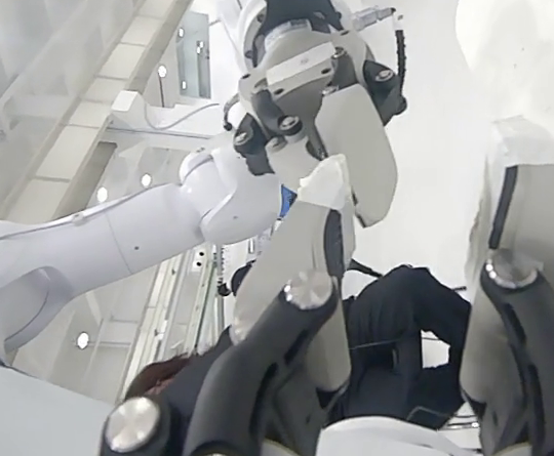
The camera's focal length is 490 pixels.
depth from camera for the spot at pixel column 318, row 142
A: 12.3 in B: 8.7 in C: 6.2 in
B: 8.7 in
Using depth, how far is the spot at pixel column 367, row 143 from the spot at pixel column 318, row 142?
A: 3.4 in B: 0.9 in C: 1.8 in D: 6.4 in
B: 0.9 in
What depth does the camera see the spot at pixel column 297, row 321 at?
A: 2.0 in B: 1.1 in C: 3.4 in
C: 3.4 in
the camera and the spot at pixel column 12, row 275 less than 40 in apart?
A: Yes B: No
A: Yes
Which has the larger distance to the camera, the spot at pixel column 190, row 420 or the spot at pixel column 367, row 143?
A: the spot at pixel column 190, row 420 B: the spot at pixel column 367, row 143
B: the spot at pixel column 367, row 143
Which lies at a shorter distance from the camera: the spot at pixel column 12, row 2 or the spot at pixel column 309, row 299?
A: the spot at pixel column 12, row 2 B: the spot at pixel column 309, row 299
B: the spot at pixel column 309, row 299
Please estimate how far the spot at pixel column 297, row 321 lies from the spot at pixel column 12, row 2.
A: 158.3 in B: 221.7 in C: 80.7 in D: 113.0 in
B: 221.7 in
